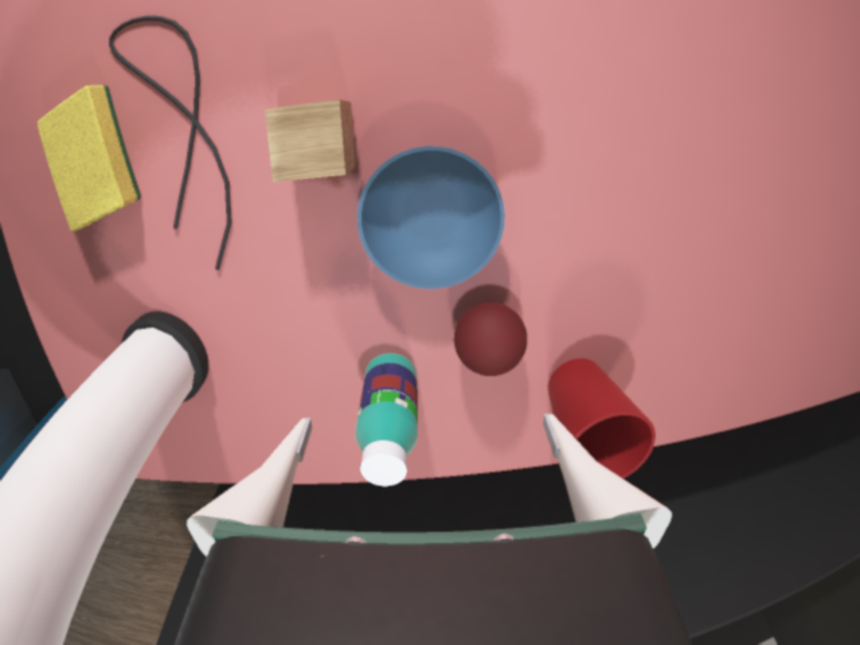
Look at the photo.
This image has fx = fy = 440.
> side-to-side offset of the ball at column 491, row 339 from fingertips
right: 4.6 cm
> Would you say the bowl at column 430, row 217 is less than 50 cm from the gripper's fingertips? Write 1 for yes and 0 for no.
1
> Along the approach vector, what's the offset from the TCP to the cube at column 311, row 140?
15.2 cm
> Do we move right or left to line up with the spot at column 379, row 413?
left
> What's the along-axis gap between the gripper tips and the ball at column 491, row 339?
14.8 cm
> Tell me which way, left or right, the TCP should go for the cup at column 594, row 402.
right
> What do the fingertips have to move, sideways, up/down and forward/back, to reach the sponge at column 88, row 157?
left: 26.3 cm / up: 10.3 cm / forward: 16.7 cm
